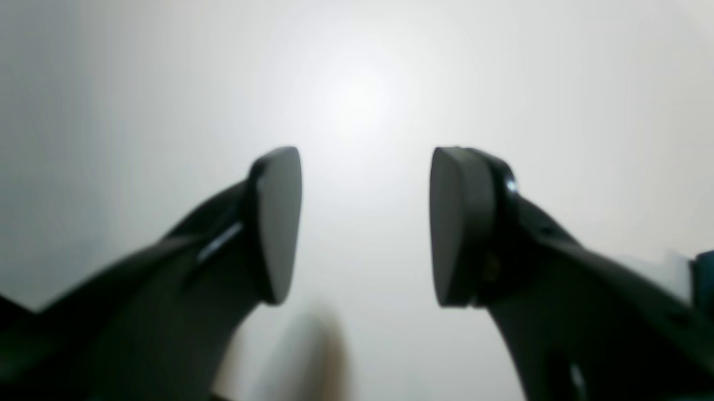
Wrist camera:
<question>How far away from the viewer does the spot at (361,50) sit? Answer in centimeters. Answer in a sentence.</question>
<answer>The spot at (361,50) lies at roughly 24.1 centimeters from the camera.</answer>
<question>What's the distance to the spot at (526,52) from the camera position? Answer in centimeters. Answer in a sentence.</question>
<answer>The camera sees the spot at (526,52) at a depth of 26.6 centimeters.</answer>
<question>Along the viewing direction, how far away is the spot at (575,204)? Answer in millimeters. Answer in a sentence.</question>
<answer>The z-distance from the camera to the spot at (575,204) is 233 millimeters.</answer>
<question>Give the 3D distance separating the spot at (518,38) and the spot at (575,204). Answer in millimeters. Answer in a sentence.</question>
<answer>The estimated distance from the spot at (575,204) to the spot at (518,38) is 129 millimeters.</answer>
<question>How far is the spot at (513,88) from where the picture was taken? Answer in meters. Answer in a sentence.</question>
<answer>The camera is separated from the spot at (513,88) by 0.253 meters.</answer>
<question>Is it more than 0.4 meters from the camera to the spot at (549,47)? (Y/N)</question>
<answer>N.</answer>
